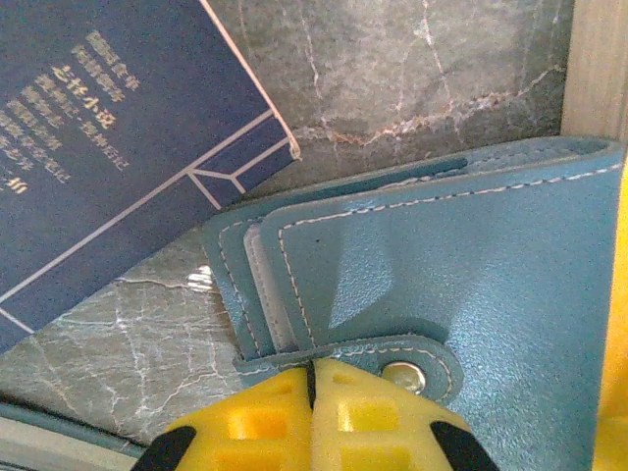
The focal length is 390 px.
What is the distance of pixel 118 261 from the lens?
0.244 feet

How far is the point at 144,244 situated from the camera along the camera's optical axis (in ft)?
0.241

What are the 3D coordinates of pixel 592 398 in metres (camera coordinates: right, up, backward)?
(0.064, -0.037, -0.086)

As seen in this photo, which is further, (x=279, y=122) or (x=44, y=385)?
(x=44, y=385)

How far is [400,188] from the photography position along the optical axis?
2.63 inches

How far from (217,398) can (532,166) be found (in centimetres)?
9.6

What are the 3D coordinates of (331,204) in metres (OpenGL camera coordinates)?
(0.004, 0.006, -0.068)

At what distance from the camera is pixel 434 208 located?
6.8 centimetres

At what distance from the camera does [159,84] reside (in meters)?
0.060

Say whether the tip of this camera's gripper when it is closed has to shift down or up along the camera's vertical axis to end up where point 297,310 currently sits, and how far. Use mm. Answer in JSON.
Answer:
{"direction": "up", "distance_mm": 20}

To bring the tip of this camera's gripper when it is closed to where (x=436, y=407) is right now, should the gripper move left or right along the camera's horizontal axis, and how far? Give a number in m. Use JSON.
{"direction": "right", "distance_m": 0.021}

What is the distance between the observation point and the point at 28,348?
9.2 cm

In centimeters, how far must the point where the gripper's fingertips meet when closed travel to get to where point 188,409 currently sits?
4.1

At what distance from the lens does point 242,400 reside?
0.239ft

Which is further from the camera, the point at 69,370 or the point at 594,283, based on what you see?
the point at 69,370

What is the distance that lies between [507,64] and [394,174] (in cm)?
3.0

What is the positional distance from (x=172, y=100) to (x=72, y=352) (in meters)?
0.070

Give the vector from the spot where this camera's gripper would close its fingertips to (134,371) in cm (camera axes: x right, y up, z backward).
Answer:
(-4.6, 0.0, -0.6)

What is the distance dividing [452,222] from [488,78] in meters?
0.030

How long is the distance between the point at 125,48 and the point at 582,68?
83 mm

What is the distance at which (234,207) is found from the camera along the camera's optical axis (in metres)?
0.074

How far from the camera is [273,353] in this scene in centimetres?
8.6

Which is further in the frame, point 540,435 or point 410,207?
point 540,435

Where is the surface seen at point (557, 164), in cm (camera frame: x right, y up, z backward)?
(4.1, 1.2, -6.3)

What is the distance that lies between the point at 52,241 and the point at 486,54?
8.8 cm
